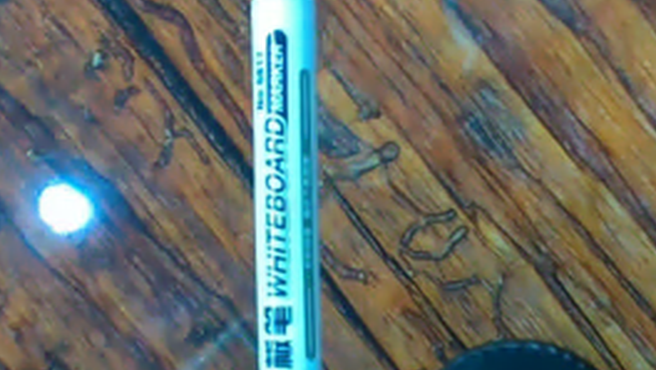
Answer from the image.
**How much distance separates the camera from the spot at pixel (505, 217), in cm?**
About 42.0 centimetres from the camera.

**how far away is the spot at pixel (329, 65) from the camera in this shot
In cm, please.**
41.9 centimetres.

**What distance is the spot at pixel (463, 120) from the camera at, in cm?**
It's about 41.4 centimetres away.

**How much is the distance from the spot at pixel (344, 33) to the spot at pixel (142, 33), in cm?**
Around 7.9 centimetres, point to point.

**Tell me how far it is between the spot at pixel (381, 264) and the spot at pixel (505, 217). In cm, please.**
5.1 centimetres

